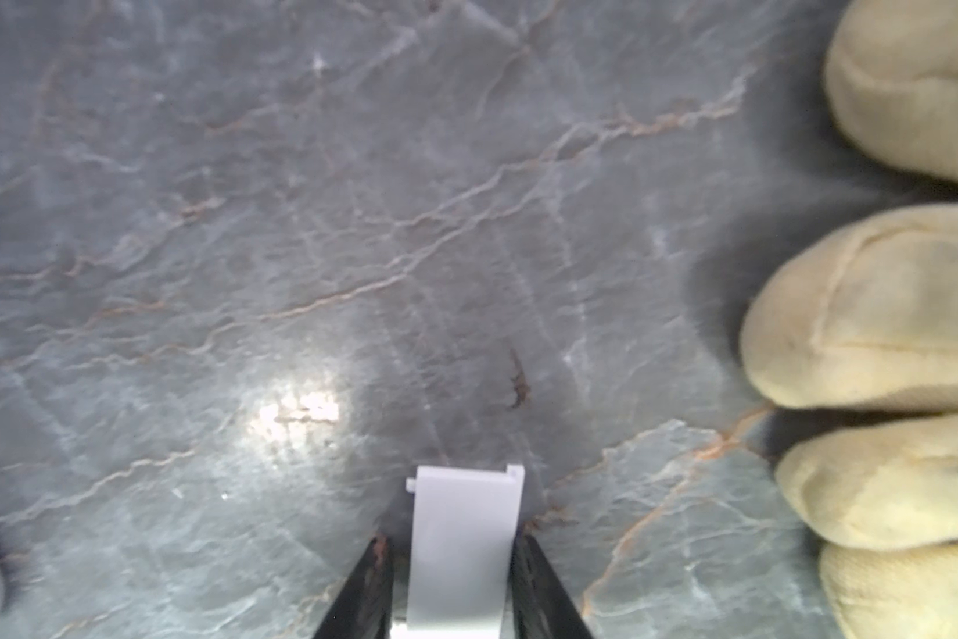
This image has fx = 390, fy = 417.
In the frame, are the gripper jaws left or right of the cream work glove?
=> left
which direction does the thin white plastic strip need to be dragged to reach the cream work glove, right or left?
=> right
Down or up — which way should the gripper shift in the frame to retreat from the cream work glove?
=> down
